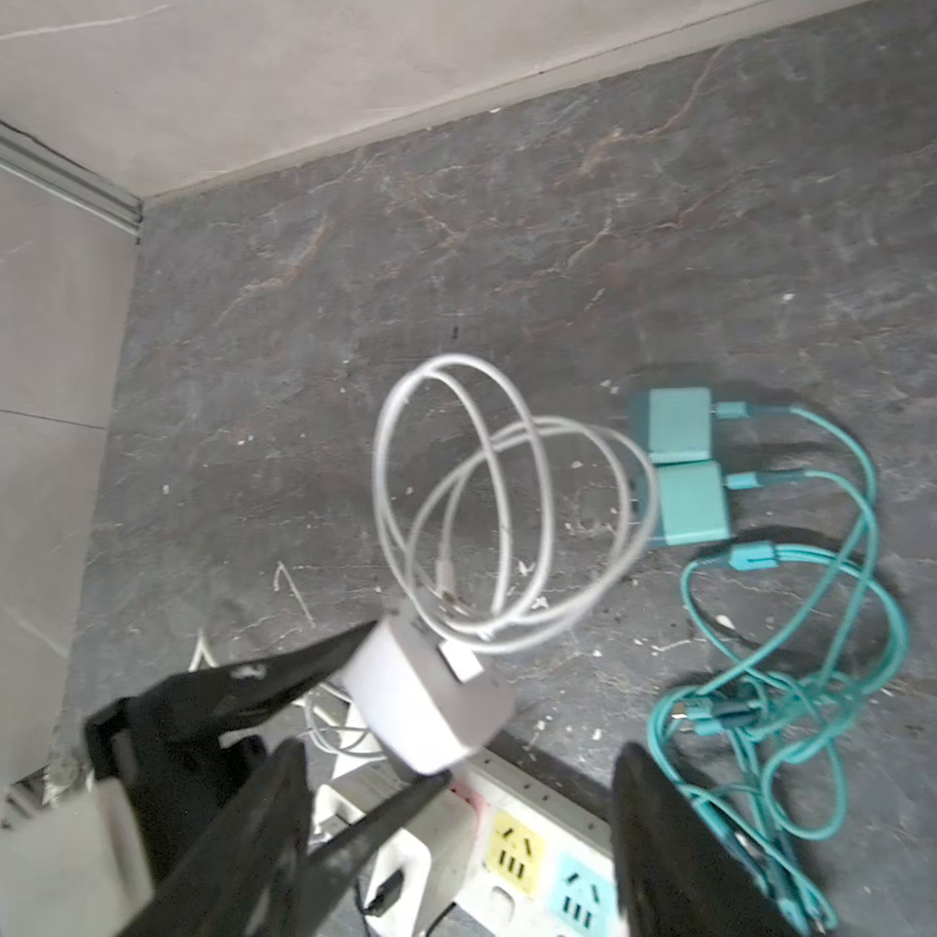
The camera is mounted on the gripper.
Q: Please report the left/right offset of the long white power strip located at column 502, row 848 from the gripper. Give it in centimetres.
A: right: 2.7 centimetres
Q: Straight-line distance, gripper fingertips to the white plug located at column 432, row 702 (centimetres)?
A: about 8.1 centimetres
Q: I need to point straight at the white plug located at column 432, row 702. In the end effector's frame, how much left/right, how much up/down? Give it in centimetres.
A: left: 0.7 centimetres, down: 5.6 centimetres
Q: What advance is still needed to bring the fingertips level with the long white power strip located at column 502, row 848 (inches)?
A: about 5.0 inches
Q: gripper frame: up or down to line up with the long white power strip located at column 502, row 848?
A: down
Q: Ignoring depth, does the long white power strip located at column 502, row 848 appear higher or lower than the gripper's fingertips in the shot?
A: lower
